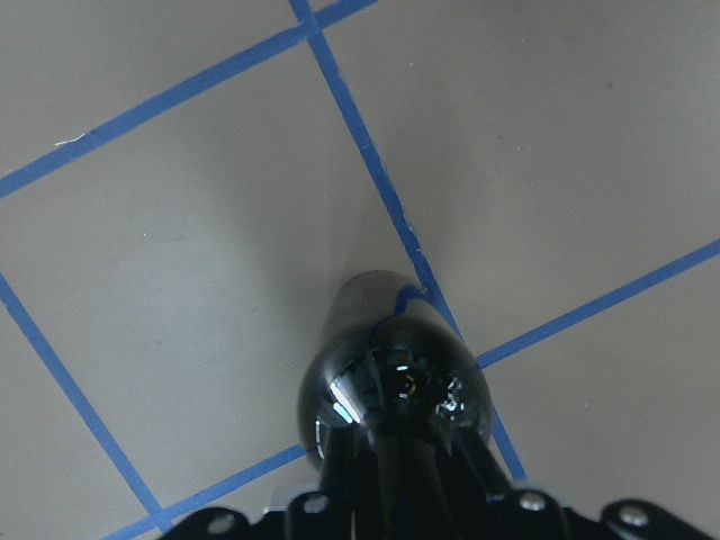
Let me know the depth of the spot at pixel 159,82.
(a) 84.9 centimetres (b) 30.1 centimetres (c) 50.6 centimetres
b
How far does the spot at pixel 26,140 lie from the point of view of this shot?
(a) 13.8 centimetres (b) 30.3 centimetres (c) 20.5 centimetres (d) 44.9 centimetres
b
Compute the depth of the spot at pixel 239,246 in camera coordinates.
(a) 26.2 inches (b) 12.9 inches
b
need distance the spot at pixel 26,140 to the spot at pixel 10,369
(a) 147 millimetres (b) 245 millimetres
a
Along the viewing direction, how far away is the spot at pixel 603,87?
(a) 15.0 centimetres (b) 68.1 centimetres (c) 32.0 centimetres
c
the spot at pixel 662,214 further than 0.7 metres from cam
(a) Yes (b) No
b
